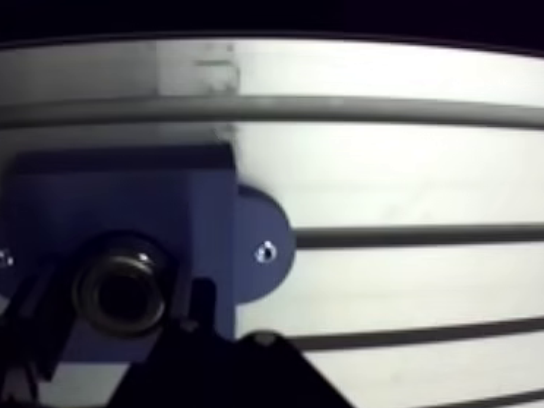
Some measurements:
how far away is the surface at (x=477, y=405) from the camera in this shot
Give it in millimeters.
267 millimeters
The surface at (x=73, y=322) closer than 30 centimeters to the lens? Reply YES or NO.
YES
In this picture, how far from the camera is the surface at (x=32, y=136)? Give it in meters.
0.181 meters
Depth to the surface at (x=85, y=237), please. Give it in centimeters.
17.3 centimeters
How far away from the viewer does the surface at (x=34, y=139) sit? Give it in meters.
0.182 meters
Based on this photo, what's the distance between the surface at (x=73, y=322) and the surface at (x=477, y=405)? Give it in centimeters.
21.0 centimeters
